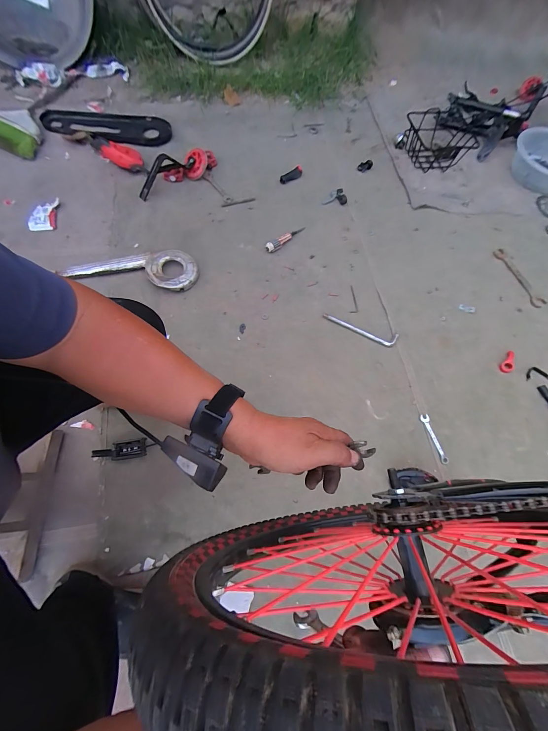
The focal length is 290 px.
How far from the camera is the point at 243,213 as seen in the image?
1.074 meters

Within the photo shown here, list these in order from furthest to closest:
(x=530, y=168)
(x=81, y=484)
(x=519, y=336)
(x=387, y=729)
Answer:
(x=530, y=168) > (x=519, y=336) > (x=81, y=484) > (x=387, y=729)

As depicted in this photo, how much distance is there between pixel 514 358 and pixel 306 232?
2.660 ft

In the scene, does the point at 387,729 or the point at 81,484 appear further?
the point at 81,484

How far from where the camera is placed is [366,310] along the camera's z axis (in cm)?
95.9

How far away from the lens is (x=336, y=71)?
51.16 inches

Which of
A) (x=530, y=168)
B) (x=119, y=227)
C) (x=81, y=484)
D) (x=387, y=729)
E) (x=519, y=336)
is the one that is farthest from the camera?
(x=530, y=168)

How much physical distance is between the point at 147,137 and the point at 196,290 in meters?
0.835

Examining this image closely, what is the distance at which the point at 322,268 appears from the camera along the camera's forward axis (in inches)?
39.59

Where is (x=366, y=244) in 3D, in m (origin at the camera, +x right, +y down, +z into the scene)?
(0.334, -0.437, 1.038)

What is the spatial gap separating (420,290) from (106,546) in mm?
1169

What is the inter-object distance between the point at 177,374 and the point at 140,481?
1.786ft

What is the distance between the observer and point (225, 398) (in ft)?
0.994

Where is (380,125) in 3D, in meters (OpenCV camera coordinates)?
(0.434, -0.983, 1.175)

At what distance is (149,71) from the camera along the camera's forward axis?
1383mm

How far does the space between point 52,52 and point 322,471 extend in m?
2.268

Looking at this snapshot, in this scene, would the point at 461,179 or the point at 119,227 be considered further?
the point at 461,179

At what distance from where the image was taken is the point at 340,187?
1.127 meters

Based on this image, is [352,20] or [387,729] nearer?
[387,729]

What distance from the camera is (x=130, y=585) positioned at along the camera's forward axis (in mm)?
627

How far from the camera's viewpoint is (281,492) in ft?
2.413

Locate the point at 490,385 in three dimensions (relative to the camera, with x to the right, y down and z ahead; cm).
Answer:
(67.7, 6.4, 90.0)

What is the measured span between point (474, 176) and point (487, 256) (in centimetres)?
43.4
